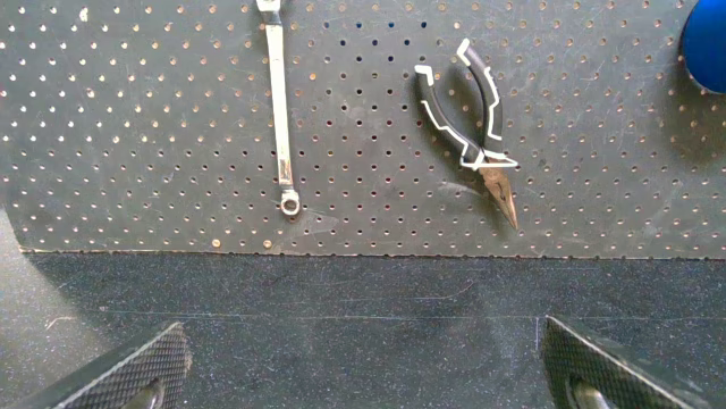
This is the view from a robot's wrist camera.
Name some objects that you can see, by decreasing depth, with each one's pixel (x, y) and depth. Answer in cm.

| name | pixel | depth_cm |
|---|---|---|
| silver metal wrench | [289, 200] | 34.7 |
| black needle-nose pliers | [489, 159] | 30.3 |

